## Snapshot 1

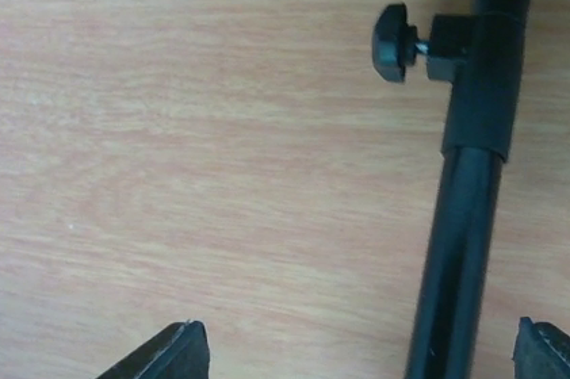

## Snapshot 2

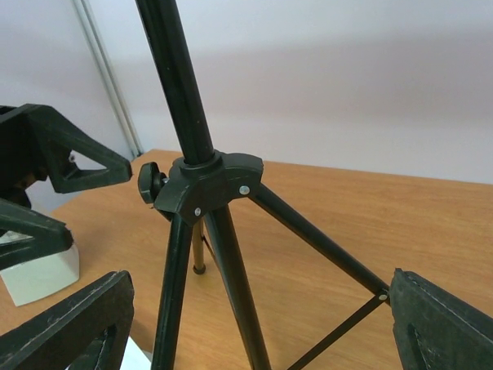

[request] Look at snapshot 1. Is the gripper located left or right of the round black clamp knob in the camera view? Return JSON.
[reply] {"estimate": "left"}
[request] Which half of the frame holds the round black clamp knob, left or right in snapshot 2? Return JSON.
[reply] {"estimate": "left"}
